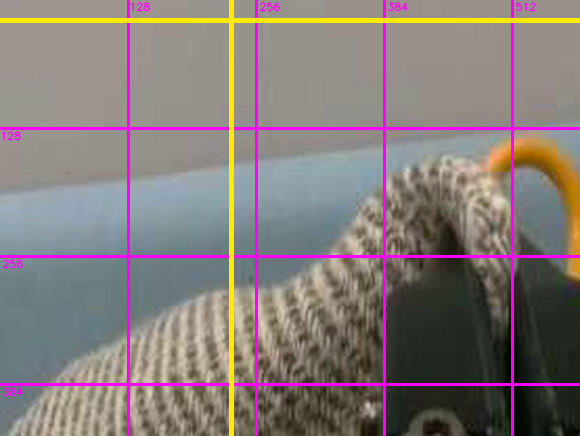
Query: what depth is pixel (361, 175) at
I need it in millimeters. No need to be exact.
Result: Approx. 720 mm
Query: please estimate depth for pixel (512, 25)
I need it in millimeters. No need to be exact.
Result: Approx. 799 mm
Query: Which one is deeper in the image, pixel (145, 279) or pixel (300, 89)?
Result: Pixel (300, 89)
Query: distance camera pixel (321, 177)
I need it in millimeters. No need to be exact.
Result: Approx. 722 mm
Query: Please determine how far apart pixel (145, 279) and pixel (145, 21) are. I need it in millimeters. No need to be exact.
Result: Approx. 230 mm
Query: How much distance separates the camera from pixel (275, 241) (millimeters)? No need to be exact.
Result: Approx. 697 mm
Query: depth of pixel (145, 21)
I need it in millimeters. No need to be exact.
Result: Approx. 797 mm
